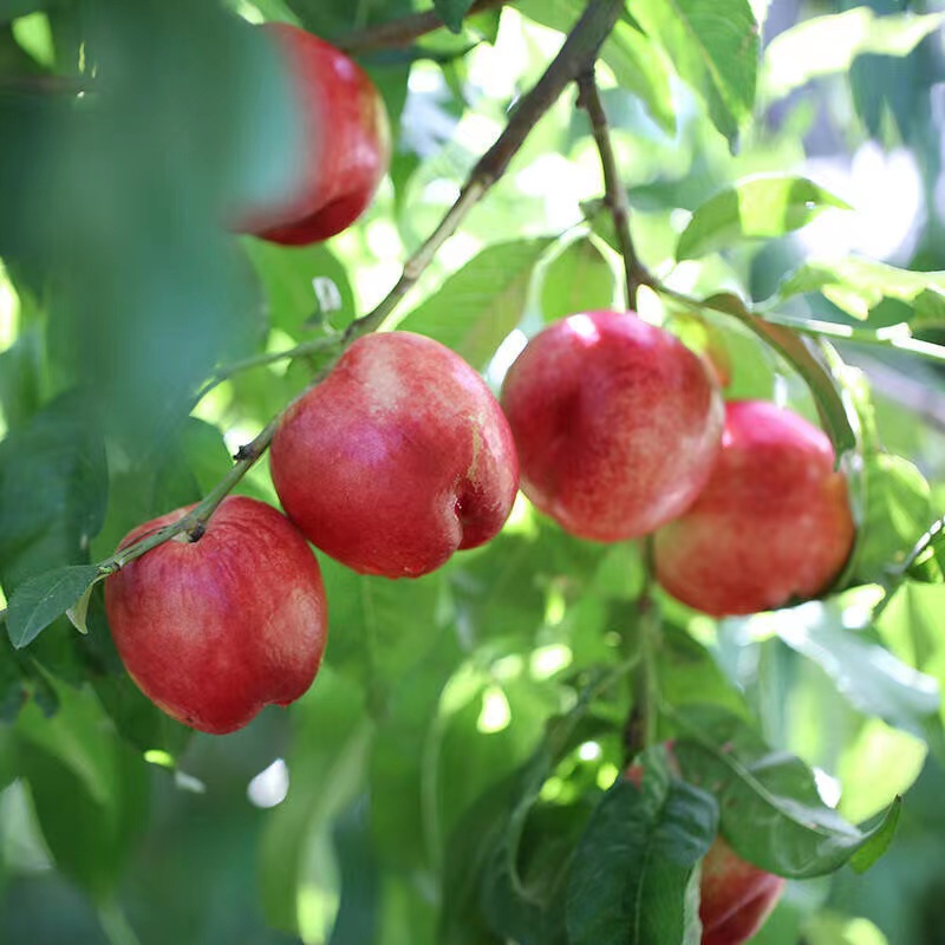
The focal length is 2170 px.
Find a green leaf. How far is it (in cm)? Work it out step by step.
Location: (311, 808)
Edges: (289, 931), (339, 676)
Size in the image = sqrt((339 - 289)^2 + (931 - 676)^2) = 260 px
Real size: about 9.7 cm
Depth = focal length * real size / size in the image = 2170 * 9.7 / 260 = 81.0 cm
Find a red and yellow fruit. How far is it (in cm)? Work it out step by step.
Location: (396, 457)
Edges: (294, 521), (493, 398)
Size in the image = sqrt((493 - 294)^2 + (521 - 398)^2) = 234 px
Real size: about 6.0 cm
Depth = focal length * real size / size in the image = 2170 * 6.0 / 234 = 55.6 cm
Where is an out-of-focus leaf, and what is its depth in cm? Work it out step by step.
Location: (766, 797)
Edges: (676, 717), (841, 864)
Size in the image = sqrt((841 - 676)^2 + (864 - 717)^2) = 221 px
Real size: about 6.3 cm
Depth = focal length * real size / size in the image = 2170 * 6.3 / 221 = 61.9 cm
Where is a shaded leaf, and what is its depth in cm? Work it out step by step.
Location: (806, 366)
Edges: (730, 293), (856, 442)
Size in the image = sqrt((856 - 730)^2 + (442 - 293)^2) = 195 px
Real size: about 5.6 cm
Depth = focal length * real size / size in the image = 2170 * 5.6 / 195 = 62.3 cm
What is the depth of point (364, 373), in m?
0.560
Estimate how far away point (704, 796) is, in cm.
61.9
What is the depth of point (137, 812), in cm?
75.0
